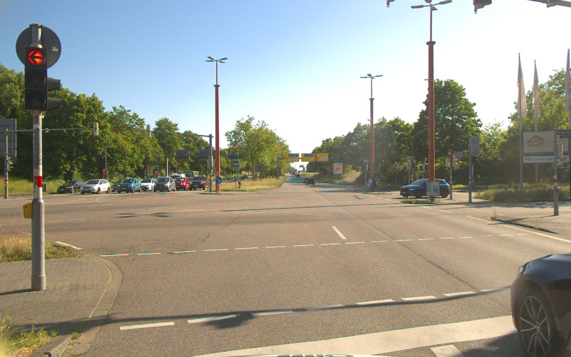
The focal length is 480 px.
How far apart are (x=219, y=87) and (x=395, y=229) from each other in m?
36.3

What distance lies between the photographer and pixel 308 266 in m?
8.62

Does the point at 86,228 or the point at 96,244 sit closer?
the point at 96,244

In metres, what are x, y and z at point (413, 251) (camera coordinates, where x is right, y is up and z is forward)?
(2.67, -1.56, 10.38)

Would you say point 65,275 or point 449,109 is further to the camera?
point 449,109

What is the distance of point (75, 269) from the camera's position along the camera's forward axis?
8168 millimetres

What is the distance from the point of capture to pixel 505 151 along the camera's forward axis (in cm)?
7135

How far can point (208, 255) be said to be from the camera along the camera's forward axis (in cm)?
978

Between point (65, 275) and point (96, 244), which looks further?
point (96, 244)

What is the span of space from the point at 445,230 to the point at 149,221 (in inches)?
393

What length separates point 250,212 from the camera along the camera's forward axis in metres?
20.3

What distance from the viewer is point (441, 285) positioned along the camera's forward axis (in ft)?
23.0

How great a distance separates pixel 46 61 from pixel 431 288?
19.8 ft

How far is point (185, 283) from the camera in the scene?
288 inches

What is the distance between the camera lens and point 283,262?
900 centimetres

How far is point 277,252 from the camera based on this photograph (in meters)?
10.3

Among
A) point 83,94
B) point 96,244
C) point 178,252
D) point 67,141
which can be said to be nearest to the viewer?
point 178,252

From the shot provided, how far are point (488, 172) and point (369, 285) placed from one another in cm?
6585

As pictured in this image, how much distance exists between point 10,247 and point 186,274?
4147 millimetres

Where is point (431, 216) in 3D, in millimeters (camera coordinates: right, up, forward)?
(5677, -1553, 19291)

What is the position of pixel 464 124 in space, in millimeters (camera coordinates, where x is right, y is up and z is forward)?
(23491, 6613, 64669)

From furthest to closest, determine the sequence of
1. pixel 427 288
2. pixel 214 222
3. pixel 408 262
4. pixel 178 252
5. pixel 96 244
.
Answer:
pixel 214 222 → pixel 96 244 → pixel 178 252 → pixel 408 262 → pixel 427 288

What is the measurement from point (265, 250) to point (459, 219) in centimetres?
1040
